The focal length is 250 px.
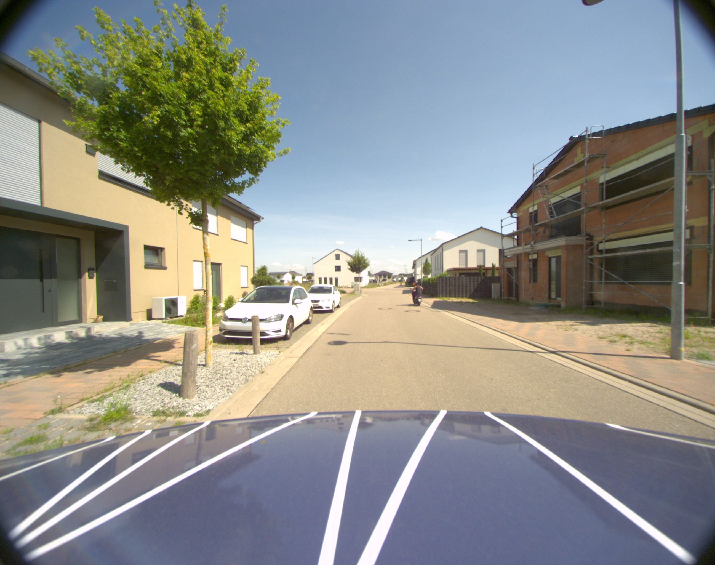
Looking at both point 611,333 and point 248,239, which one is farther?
point 248,239

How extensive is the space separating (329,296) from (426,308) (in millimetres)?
6247

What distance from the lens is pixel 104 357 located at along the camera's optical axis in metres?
5.56

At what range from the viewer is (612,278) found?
9923 mm

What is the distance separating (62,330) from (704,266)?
58.8 feet

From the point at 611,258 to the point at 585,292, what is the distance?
2.51 metres

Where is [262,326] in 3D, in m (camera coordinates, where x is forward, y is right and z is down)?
(6.13, -2.36, 1.01)

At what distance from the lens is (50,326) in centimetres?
645

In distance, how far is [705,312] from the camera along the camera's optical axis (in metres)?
7.21

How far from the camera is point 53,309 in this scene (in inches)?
257

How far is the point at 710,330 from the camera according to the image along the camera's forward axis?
688 cm

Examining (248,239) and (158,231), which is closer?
(158,231)

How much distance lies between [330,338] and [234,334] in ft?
8.80

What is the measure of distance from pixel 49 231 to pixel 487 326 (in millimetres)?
12760

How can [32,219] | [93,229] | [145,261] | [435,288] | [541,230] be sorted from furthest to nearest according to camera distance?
[435,288], [541,230], [145,261], [93,229], [32,219]

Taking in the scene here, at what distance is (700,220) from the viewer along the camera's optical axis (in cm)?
730

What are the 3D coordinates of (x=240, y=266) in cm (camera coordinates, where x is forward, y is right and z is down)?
(1552, -732, -114)

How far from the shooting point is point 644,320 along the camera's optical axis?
8605mm

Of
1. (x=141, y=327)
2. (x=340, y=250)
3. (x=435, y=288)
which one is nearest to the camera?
(x=141, y=327)

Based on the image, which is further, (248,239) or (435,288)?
(435,288)

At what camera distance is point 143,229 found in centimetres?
901

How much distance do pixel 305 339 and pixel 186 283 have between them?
7.12m

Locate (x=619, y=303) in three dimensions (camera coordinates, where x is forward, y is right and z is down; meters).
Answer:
(9.66, 10.04, 0.71)
